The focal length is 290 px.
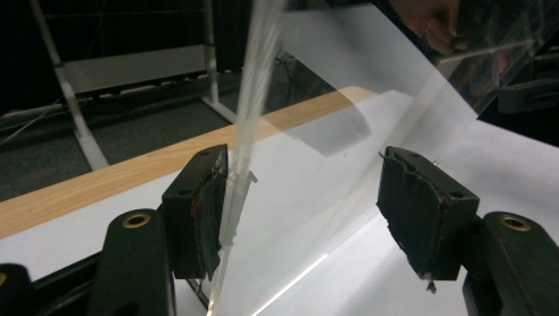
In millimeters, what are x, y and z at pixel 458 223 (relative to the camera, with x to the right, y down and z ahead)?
(46, 17, 73)

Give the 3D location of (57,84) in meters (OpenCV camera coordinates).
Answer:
(-1.289, -0.426, 1.645)

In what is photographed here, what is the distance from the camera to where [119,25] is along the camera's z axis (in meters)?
1.57

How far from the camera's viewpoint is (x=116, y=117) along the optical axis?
67.66 inches

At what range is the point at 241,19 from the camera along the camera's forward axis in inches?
87.75

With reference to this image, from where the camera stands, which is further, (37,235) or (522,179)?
(522,179)

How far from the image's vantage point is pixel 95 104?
5.683ft

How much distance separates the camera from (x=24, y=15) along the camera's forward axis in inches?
56.15

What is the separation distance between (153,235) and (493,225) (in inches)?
3.07

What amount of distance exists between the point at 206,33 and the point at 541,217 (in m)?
1.76

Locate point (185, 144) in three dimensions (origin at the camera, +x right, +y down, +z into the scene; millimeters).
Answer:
(-138, -21, 418)

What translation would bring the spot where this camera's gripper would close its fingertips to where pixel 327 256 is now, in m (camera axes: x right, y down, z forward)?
(0.032, 0.084, 0.139)

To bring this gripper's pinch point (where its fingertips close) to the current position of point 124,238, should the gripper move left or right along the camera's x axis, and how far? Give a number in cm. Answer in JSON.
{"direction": "left", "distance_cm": 4.4}

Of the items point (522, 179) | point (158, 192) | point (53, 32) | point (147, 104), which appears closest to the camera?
point (158, 192)

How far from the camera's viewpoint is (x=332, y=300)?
21.8 centimetres

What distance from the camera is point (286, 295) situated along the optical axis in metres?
0.22

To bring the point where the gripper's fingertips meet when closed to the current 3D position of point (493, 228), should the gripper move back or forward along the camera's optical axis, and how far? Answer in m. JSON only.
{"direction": "back", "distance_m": 0.047}

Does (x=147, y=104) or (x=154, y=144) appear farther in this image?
(x=147, y=104)

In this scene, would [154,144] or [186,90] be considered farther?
[186,90]

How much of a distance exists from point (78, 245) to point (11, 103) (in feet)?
6.21

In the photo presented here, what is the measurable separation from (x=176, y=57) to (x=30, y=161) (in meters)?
0.90

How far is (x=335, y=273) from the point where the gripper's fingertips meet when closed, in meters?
0.16

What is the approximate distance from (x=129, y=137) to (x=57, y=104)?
539 mm

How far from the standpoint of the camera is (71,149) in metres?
1.42

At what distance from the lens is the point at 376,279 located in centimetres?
23.5

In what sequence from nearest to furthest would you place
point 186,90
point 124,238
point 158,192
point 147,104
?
point 124,238 → point 158,192 → point 147,104 → point 186,90

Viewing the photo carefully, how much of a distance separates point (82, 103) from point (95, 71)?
1.274 ft
